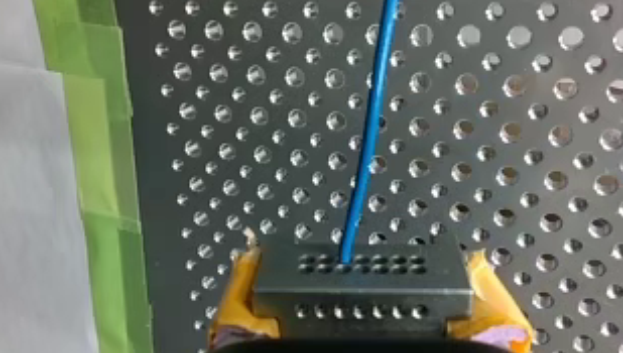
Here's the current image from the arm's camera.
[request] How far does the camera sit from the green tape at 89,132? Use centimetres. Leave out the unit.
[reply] 34.4
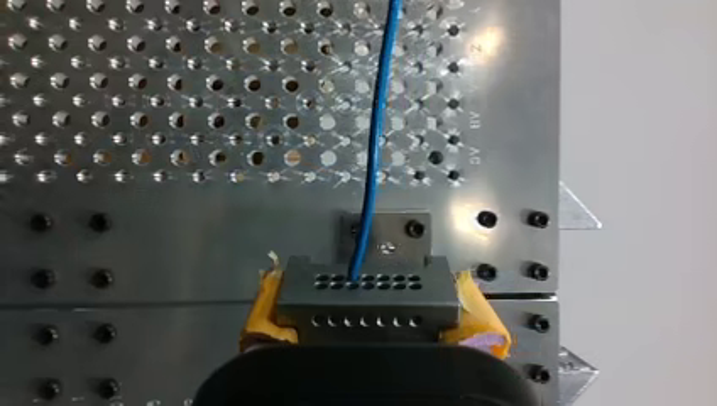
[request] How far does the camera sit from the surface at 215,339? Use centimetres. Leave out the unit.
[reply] 28.2
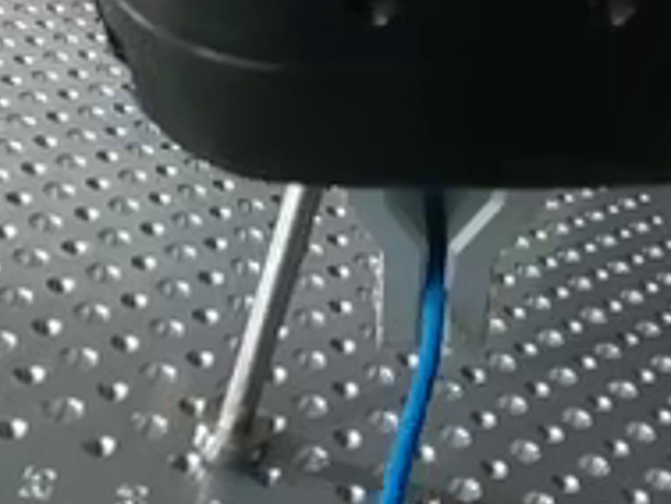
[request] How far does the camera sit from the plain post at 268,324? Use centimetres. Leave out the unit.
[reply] 24.0
